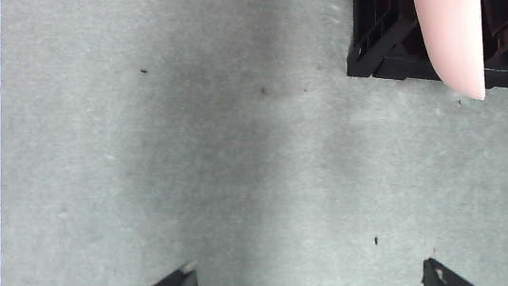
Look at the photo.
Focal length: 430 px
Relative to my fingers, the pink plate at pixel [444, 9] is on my right.
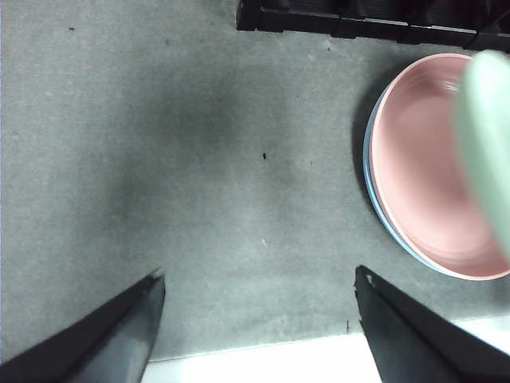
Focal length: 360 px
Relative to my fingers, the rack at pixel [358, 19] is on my right.
